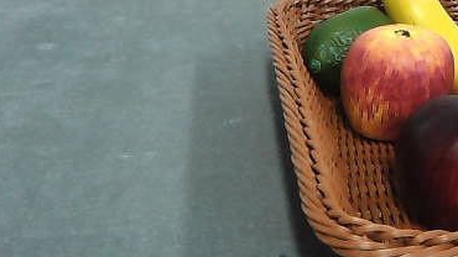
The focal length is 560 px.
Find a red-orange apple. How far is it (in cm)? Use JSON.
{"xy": [397, 67], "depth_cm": 32.6}
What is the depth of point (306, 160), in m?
0.259
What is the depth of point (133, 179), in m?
0.350
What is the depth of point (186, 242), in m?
0.302
